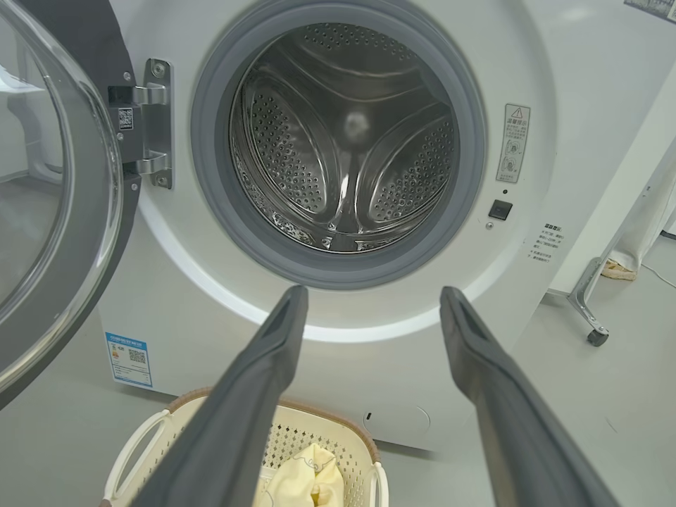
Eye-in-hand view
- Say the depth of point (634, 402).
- 83.5 cm
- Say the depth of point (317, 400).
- 55.8 cm
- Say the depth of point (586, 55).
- 29.5 cm
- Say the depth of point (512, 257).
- 39.8 cm
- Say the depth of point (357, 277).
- 46.2 cm
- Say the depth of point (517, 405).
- 6.7 cm
